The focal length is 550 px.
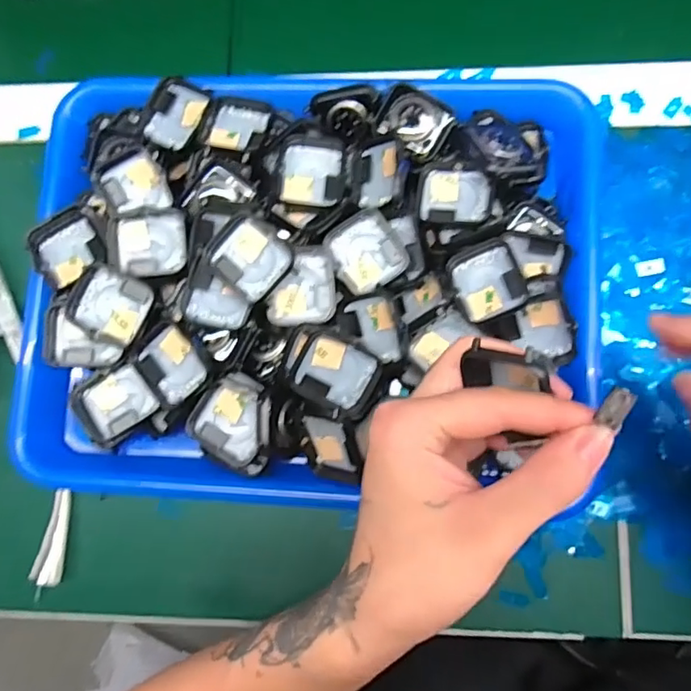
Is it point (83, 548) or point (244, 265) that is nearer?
point (244, 265)

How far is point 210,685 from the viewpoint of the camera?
0.26 meters

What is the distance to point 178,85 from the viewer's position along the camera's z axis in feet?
1.08

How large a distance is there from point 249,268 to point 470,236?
4.86 inches

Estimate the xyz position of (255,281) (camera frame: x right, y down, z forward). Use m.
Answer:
(-0.048, -0.035, 0.296)

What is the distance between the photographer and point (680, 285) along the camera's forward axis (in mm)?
316

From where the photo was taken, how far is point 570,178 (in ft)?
1.04

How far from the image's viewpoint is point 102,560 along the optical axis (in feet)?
1.16

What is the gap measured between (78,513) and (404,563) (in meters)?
0.24

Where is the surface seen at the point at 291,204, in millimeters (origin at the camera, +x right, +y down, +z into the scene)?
(-30, -79, 307)

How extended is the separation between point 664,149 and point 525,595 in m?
0.28

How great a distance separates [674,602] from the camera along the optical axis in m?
0.31

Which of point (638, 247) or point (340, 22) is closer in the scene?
point (638, 247)

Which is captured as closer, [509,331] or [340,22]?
[509,331]

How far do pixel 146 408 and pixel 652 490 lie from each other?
291mm

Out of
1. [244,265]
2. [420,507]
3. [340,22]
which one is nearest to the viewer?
[420,507]

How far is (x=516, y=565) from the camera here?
32.1 cm

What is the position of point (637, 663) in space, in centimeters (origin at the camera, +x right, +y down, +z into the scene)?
(19.6, 21.3, 37.2)

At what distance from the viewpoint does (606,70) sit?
0.33 m

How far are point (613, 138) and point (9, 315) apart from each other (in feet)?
1.30

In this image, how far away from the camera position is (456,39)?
410 mm

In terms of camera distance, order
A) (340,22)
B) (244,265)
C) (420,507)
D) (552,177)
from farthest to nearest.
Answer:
(340,22) > (552,177) > (244,265) > (420,507)

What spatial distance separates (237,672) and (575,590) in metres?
0.19
